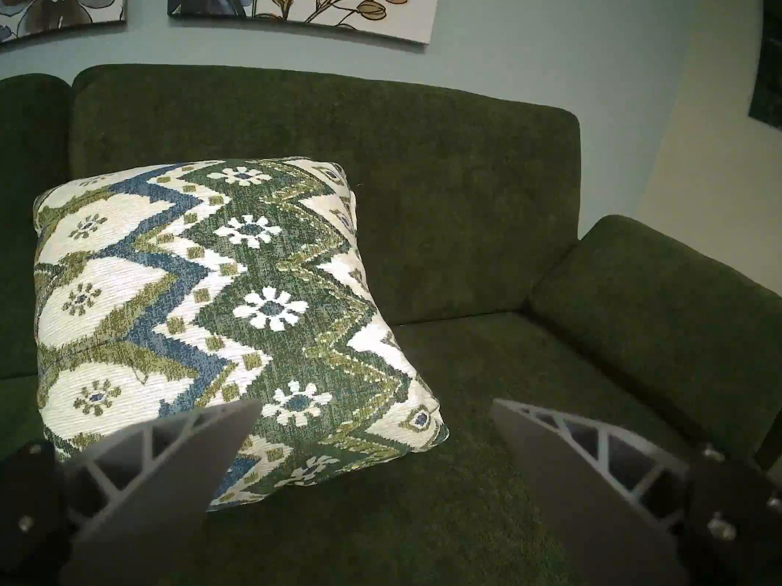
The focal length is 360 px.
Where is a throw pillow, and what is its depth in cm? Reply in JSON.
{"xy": [231, 319], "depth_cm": 29.2}
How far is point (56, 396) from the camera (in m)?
0.257
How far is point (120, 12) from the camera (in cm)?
56.8
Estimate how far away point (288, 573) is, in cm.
30.2
